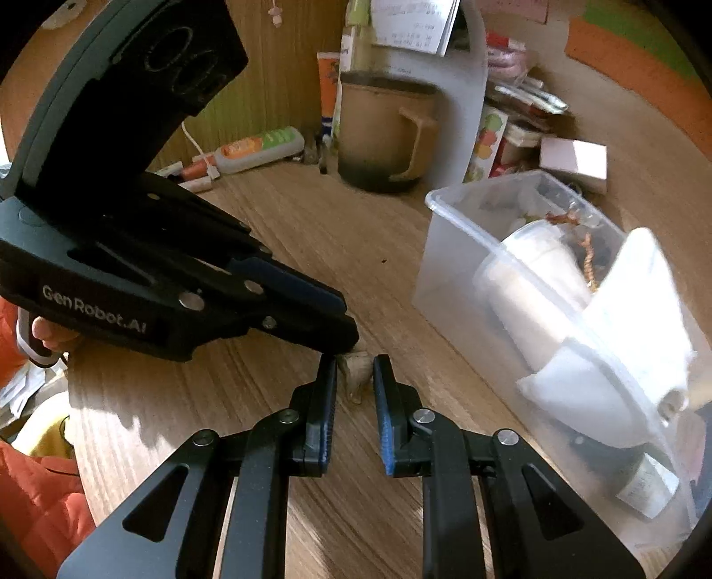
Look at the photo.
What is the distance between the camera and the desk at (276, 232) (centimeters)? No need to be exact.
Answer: 20 centimeters
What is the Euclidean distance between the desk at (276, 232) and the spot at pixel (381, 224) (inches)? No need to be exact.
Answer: 3 inches
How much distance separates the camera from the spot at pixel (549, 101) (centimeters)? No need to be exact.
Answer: 15 centimeters
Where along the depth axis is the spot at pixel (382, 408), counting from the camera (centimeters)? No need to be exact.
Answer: 9 centimeters
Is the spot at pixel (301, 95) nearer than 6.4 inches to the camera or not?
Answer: no
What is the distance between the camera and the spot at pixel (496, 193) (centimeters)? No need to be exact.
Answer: 14 centimeters
